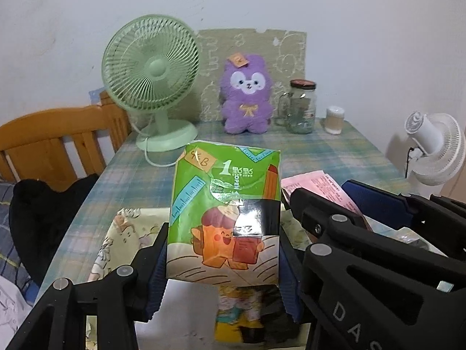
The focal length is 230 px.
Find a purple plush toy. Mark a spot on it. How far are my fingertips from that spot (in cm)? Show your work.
Where the fingertips would meet: at (220, 229), depth ≈ 13.1 cm
Purple plush toy: at (245, 87), depth ≈ 55.2 cm
Ahead = object depth - fingertip depth = 55.2 - 13.1 = 42.1 cm
Right of the fingertips ≈ 6.5 cm
Down from the fingertips ≈ -25.1 cm
Total distance = sqrt(ahead^2 + right^2 + down^2) = sqrt(42.1^2 + 6.5^2 + (-25.1)^2) = 49.4 cm
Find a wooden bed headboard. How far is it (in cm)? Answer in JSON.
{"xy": [32, 143], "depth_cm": 66.7}
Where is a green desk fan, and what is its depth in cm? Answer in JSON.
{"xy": [150, 60], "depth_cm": 39.0}
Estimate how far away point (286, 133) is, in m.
0.599
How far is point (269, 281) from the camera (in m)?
0.091
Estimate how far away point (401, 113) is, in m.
0.668
